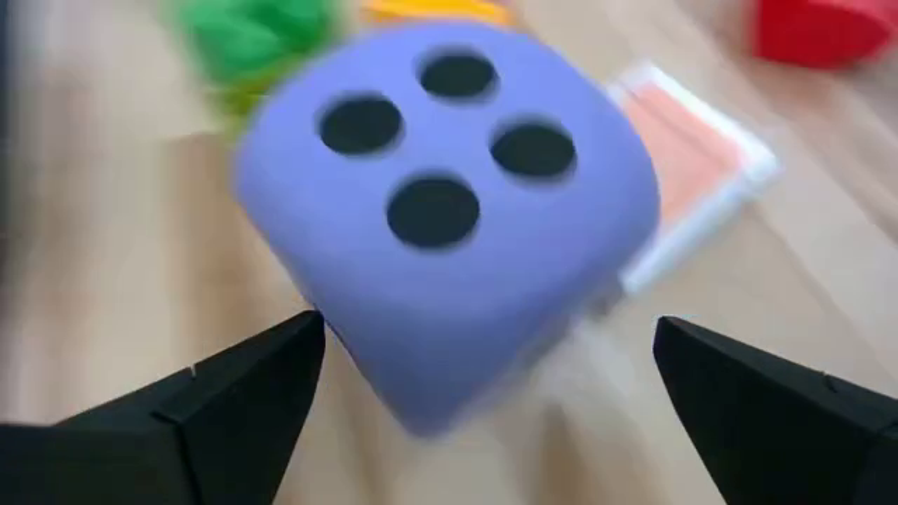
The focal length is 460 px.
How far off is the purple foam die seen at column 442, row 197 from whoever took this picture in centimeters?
8.7 centimeters.

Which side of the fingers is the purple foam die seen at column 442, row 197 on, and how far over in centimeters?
Left by 1.2 centimeters.

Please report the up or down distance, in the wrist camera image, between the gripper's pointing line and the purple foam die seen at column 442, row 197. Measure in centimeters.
Up by 3.5 centimeters.

